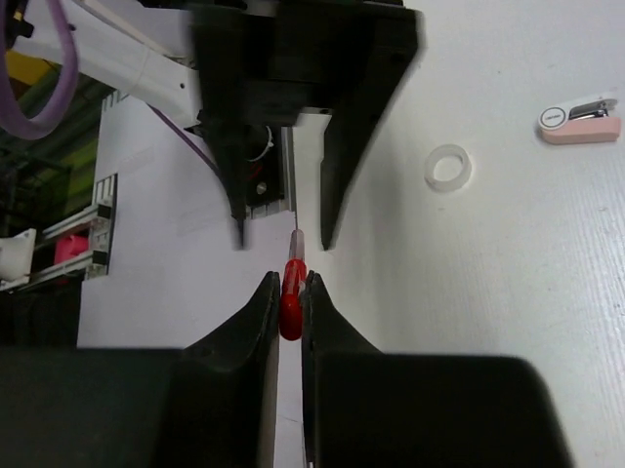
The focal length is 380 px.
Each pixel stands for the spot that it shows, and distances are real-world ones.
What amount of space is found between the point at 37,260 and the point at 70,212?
206.6 centimetres

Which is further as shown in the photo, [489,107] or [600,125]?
[489,107]

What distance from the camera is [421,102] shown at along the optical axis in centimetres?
48.6

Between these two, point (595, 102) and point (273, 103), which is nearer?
point (273, 103)

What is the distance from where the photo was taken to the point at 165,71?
447 mm

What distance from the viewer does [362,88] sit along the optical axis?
168 millimetres

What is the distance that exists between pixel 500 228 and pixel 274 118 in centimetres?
29.5

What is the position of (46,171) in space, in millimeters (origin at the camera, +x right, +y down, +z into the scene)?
(-2102, -541, 2982)

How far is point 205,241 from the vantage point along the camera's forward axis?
65.8cm

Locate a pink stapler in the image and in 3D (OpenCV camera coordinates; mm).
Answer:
(578, 121), at (255, -114, 363)

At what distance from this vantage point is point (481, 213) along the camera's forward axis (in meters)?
0.417

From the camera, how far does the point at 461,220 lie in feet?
1.404

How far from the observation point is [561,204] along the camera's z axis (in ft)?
1.235

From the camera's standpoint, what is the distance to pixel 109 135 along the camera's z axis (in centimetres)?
94.5

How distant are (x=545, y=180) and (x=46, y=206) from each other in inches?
137.79

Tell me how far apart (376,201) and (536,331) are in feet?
0.756

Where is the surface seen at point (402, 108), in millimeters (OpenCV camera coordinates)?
(118, -171, 498)

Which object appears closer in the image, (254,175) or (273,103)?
(273,103)
